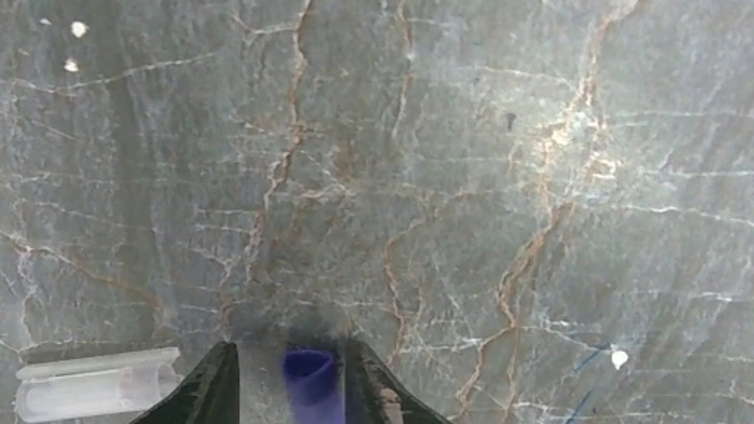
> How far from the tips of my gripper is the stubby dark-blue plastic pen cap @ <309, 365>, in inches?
0.2
